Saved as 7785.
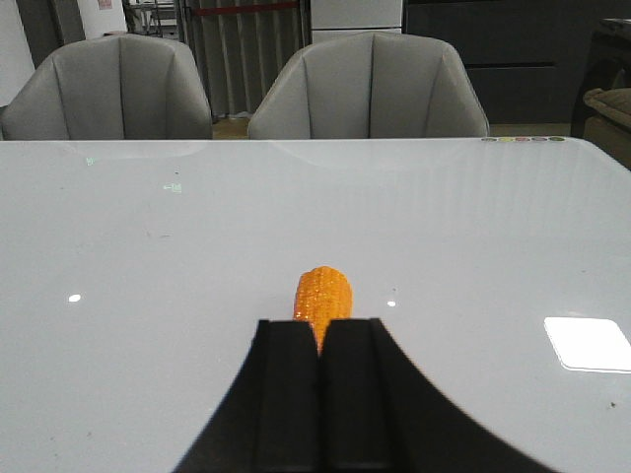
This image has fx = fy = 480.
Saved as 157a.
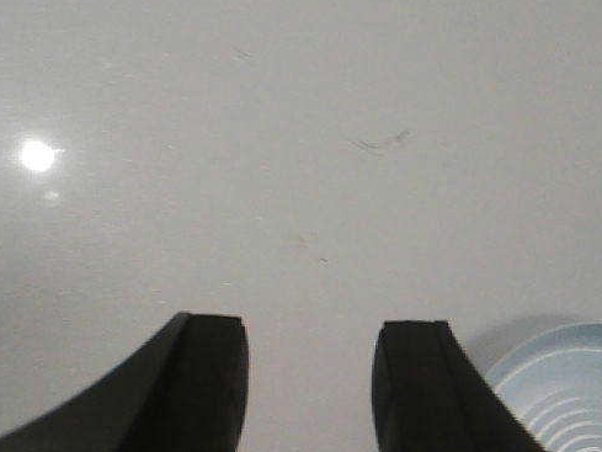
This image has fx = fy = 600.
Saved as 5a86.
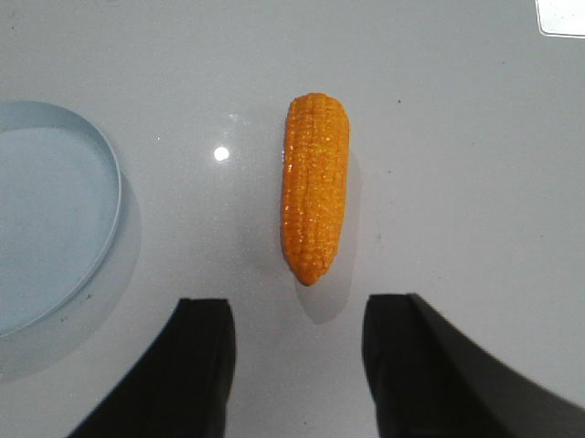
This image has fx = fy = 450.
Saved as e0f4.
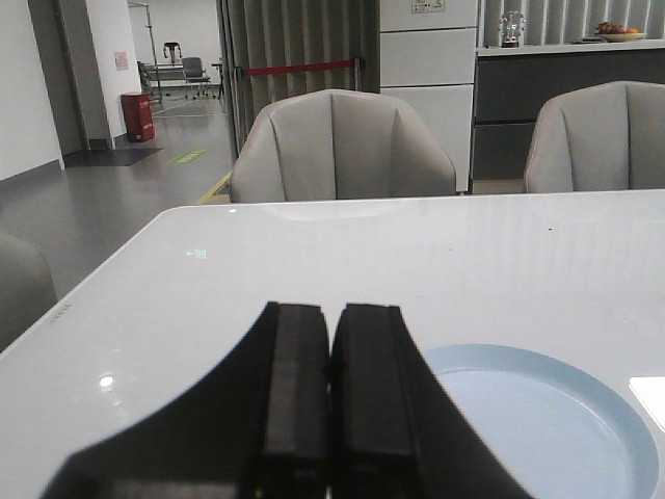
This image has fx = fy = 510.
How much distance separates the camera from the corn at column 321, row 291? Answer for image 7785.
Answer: 38.0 centimetres.
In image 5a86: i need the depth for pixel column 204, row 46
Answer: 39.2 centimetres.
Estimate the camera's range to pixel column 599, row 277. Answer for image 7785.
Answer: 46.1 centimetres.
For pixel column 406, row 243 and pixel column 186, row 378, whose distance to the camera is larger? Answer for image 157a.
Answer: Pixel column 406, row 243.
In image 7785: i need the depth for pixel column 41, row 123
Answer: 116.9 centimetres.
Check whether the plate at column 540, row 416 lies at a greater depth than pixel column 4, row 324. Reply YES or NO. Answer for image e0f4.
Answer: NO.
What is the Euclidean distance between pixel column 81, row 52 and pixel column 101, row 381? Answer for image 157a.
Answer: 32.2 centimetres.
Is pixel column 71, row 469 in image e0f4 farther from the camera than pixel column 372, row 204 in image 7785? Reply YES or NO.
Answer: NO.
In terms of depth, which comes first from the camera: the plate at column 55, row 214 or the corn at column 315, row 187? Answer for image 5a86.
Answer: The corn.
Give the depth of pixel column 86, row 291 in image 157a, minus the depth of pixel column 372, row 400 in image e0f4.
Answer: 25.7 centimetres.
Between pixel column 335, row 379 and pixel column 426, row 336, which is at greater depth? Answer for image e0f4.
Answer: Pixel column 426, row 336.
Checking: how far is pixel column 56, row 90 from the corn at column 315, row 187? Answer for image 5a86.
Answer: 24.6 centimetres.
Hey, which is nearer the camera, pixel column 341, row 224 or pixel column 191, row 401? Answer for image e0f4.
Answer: Pixel column 191, row 401.
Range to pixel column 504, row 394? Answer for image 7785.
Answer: 33.6 centimetres.
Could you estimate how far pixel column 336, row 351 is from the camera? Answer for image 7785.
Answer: 10.4 centimetres.
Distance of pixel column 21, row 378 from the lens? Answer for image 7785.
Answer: 36.6 centimetres.
